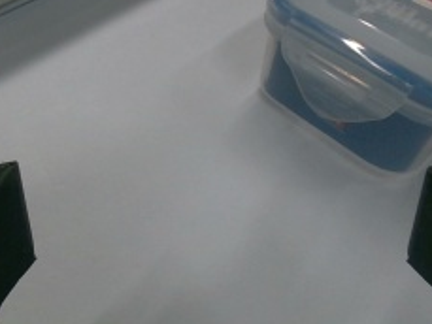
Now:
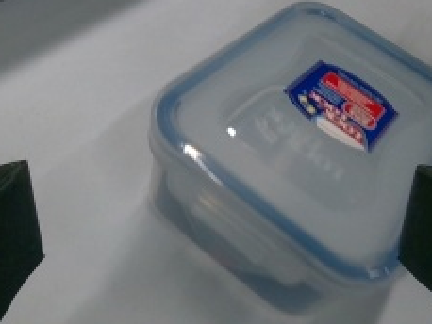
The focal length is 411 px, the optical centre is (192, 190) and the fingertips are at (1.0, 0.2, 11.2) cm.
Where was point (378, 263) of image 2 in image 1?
out of view
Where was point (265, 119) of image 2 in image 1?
out of view
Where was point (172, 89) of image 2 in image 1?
out of view
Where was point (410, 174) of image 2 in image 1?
out of view
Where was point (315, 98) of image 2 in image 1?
out of view
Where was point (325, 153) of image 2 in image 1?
[420, 19]
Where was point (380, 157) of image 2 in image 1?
out of view
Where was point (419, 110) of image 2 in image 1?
out of view
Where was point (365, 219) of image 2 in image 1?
out of view
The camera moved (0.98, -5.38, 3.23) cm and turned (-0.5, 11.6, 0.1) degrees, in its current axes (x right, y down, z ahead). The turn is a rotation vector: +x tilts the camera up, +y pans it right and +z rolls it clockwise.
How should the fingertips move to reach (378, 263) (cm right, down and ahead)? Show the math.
Match in image 1: out of view, so can't triangulate
Depth ≈ 11.5 cm
Right of the camera = (x - centre x) × depth / focal length = (378 - 192) × 11.5 / 411 = 5.2 cm
Down from the camera = (y - centre y) × depth / focal length = (263 - 190) × 11.5 / 411 = 2.0 cm
Offset = (right, down, depth) - fingertips = (5.2, 2.0, 11.5) - (1.0, 0.2, 11.2) = (4.2, 1.8, 0.3) cm
Would the fingertips close on that exact spot? no
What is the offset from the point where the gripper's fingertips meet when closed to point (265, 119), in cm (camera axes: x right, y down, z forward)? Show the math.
Match in image 1: out of view, so can't triangulate
Depth ≈ 13.6 cm
Right of the camera = (x - centre x) × depth / focal length = (265 - 192) × 13.6 / 411 = 2.4 cm
Down from the camera = (y - centre y) × depth / focal length = (119 - 190) × 13.6 / 411 = -2.3 cm
Offset = (right, down, depth) - fingertips = (2.4, -2.3, 13.6) - (1.0, 0.2, 11.2) = (1.4, -2.5, 2.4) cm
Would the fingertips close on that exact spot? no
